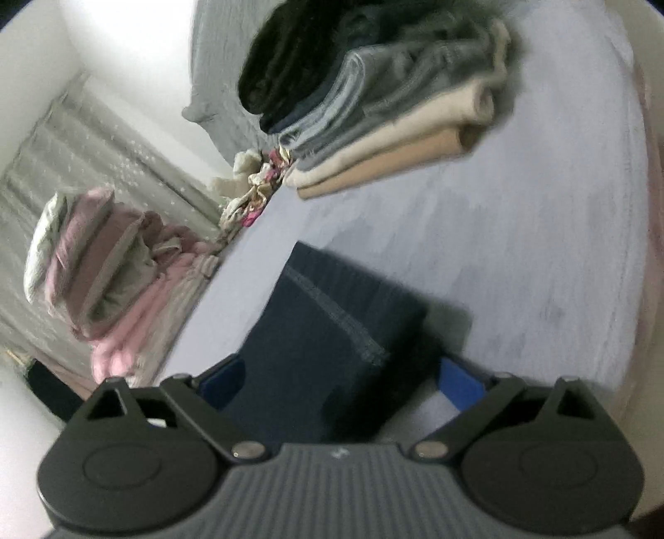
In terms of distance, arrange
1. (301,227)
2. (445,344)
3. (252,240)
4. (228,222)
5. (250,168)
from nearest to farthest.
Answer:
(445,344)
(301,227)
(252,240)
(228,222)
(250,168)

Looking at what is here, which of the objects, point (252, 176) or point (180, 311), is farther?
point (252, 176)

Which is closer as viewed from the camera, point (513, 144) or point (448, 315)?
point (448, 315)

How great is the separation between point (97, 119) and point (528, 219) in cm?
310.1

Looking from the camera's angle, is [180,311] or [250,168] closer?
[180,311]

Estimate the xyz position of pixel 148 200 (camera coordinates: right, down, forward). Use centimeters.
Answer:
(-156.9, -68.2, 212.7)

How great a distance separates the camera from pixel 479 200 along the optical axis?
180 mm

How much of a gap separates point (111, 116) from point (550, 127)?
306.5cm

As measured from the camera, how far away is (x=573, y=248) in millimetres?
109

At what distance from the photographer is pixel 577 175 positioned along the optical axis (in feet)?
0.40

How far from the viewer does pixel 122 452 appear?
0.04 meters

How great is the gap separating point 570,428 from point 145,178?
2765 millimetres

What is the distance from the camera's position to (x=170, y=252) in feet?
2.98

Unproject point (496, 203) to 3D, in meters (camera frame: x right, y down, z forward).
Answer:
(0.095, -0.049, 0.166)

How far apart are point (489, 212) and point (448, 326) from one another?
75mm

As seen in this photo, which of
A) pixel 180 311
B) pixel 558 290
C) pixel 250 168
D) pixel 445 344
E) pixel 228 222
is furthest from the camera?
pixel 250 168

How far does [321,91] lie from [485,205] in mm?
232

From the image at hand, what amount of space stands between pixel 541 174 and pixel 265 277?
1.282 feet

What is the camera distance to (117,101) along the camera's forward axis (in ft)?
6.13

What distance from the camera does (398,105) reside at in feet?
0.78

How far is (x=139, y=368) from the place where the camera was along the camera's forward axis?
0.80m

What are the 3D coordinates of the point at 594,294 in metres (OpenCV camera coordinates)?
(0.102, 0.004, 0.092)

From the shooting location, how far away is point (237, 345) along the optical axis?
0.39 metres
